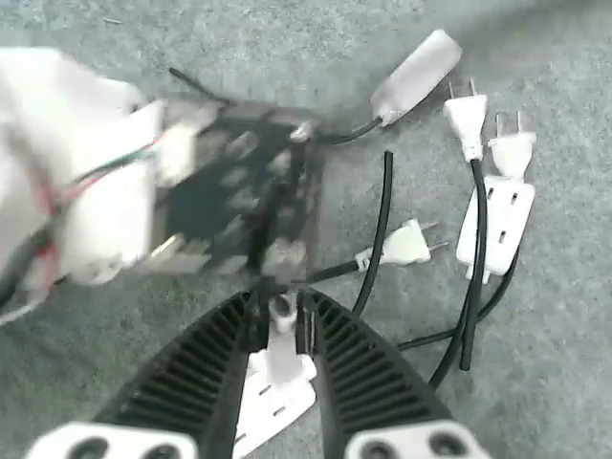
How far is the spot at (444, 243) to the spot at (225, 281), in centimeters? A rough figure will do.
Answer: Just about 12 centimeters.
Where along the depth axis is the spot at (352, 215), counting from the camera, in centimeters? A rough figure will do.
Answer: That's 24 centimeters.
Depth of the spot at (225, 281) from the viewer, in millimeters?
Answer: About 229 millimeters from the camera.
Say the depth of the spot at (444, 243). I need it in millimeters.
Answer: The spot at (444, 243) sits about 246 millimeters away.
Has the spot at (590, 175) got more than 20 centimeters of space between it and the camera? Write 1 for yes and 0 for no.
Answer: 1
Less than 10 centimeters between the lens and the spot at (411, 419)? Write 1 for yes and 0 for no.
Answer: 1
